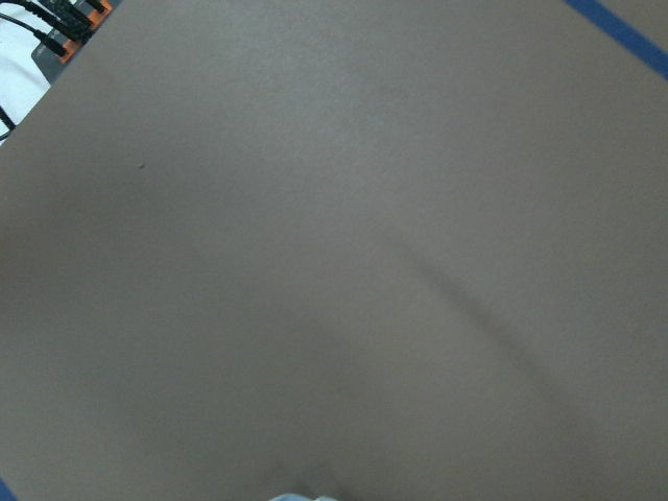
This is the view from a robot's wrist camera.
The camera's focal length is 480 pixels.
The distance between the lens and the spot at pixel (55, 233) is 27.7 centimeters.
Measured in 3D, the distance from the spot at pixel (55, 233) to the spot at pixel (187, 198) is 8.2 centimeters.
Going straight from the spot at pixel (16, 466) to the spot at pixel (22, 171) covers 16.8 centimeters.
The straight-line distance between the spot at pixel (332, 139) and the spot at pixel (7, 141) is 19.8 centimeters.
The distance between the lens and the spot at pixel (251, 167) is 26.2 centimeters.
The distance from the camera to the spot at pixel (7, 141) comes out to 28.8 centimeters.
